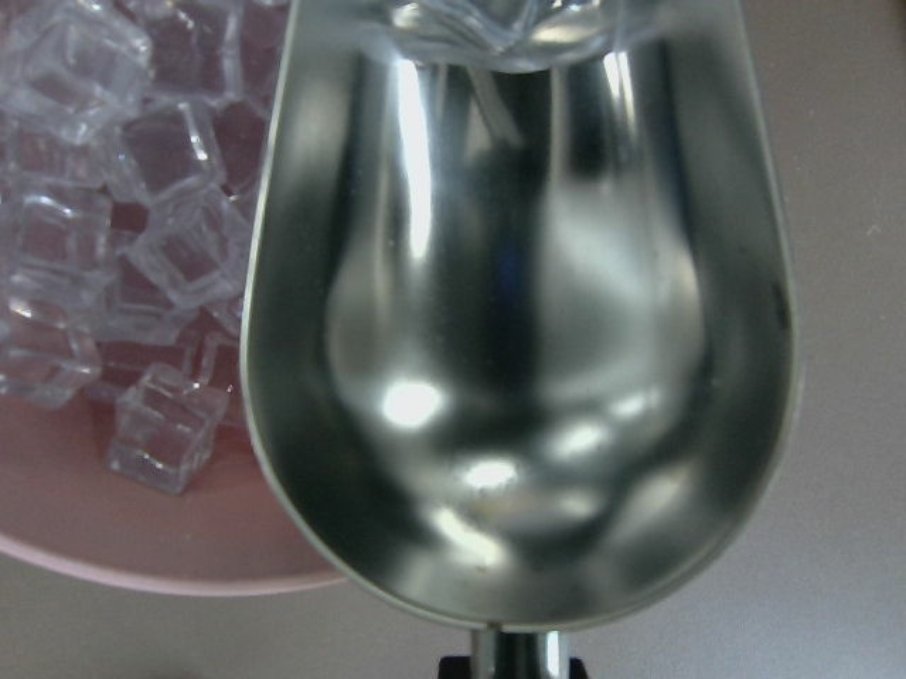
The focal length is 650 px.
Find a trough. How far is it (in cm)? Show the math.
Location: (517, 352)
Endpoints: (244, 339), (794, 339)
Size in the image = 794 - 244 = 550 px
Physical size ≈ 11.0 cm
Distance = focal length * physical size / size in the image = 650 * 11.0 / 550 = 13.0 cm
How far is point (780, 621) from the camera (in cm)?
27.5
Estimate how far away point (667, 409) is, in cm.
13.3
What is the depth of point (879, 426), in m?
0.27
